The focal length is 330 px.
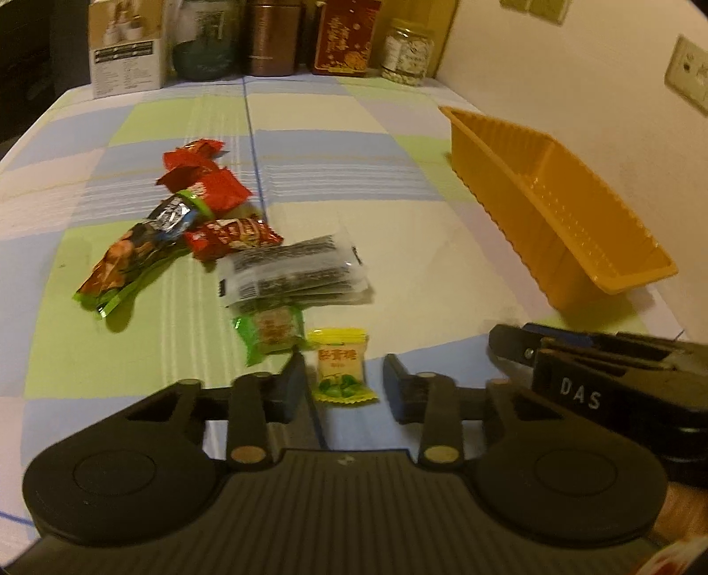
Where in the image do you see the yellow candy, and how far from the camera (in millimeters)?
(340, 365), 165 millimeters

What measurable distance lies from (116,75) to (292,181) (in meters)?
0.42

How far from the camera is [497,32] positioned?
0.47 meters

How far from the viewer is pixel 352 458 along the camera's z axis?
6.0 cm

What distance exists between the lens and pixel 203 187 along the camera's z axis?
8.76 inches

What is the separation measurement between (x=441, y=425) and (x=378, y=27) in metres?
0.76

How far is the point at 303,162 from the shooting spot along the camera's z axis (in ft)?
1.03

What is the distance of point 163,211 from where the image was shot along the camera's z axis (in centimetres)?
20.6

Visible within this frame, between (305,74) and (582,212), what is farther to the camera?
(305,74)

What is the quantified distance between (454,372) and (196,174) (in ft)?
0.76

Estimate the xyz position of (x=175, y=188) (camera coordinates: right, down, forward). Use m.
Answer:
(-0.132, -0.072, 0.229)

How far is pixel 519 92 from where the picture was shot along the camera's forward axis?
1.580 feet

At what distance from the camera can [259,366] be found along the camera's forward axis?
0.559ft

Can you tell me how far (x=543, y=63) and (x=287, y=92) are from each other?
446 mm

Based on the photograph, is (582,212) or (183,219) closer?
(183,219)

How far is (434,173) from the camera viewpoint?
344 millimetres

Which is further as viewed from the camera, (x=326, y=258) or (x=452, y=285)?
(x=452, y=285)

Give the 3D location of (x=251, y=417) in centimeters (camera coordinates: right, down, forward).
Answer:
(-2.3, 3.4, 7.6)
